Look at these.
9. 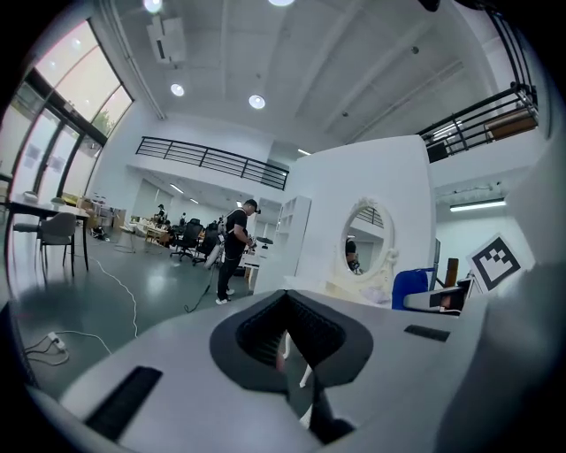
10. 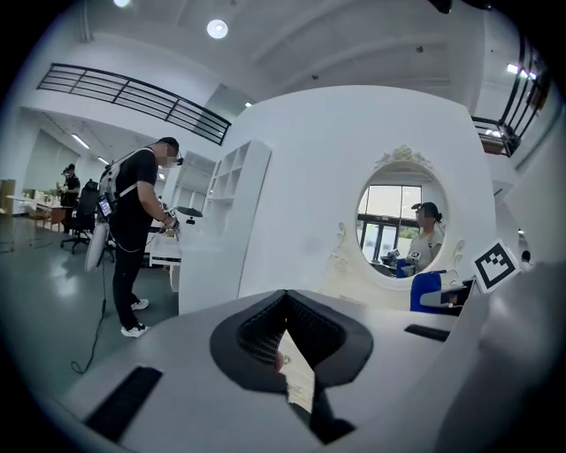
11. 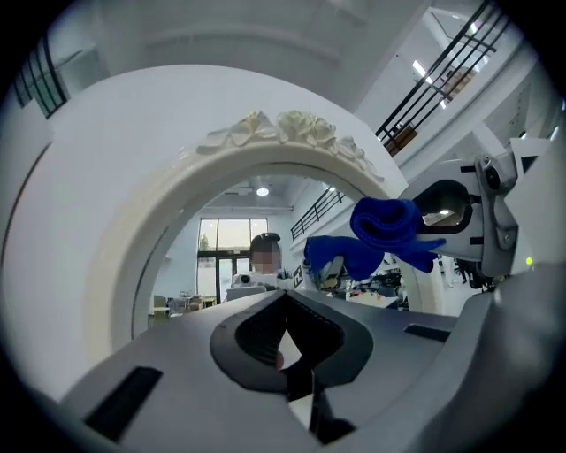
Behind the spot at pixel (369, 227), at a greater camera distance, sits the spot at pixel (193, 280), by 4.7 m.
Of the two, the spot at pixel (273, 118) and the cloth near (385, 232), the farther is the spot at pixel (273, 118).
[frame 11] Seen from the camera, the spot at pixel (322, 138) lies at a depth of 0.2 m.
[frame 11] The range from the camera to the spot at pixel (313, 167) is 0.2 m.
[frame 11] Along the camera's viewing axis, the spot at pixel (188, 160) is 0.1 m out.
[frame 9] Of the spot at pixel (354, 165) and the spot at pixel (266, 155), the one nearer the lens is the spot at pixel (354, 165).
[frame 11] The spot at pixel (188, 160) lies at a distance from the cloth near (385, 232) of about 0.2 m.
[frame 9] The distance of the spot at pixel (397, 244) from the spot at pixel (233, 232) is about 1.8 m.
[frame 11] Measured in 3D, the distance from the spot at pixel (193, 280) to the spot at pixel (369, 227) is 6.6 m.
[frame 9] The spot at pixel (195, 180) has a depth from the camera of 3.6 m.
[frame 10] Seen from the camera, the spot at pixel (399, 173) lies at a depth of 0.5 m.
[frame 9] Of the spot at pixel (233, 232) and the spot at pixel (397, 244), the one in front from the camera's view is the spot at pixel (397, 244).
